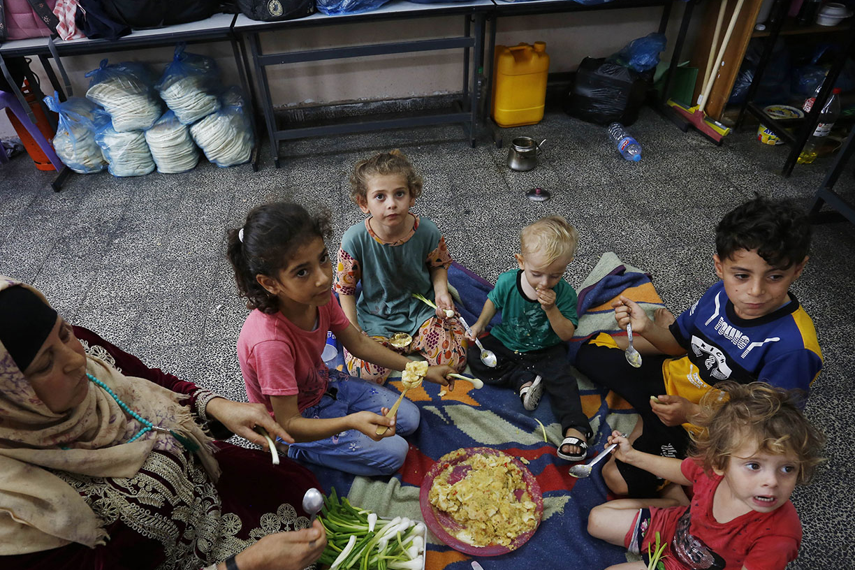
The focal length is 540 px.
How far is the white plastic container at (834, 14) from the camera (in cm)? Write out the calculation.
Edge pixels: (816, 14), (852, 14)
True span: about 25.0 cm
Apparent span = 852 - 816 = 36 px
Distance from the camera = focal length * true span / apparent span = 540 * 25.0 / 36 = 375.0 cm
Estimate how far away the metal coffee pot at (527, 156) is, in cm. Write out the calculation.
Edge pixels: (511, 141), (546, 141)
True span: about 26.0 cm
Apparent span = 546 - 511 = 35 px
Distance from the camera = focal length * true span / apparent span = 540 * 26.0 / 35 = 401.1 cm
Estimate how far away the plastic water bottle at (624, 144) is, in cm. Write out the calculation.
Edge pixels: (608, 126), (641, 159)
True span: about 34.9 cm
Apparent span = sqrt((641 - 608)^2 + (159 - 126)^2) = 47 px
Distance from the camera = focal length * true span / apparent span = 540 * 34.9 / 47 = 401.0 cm
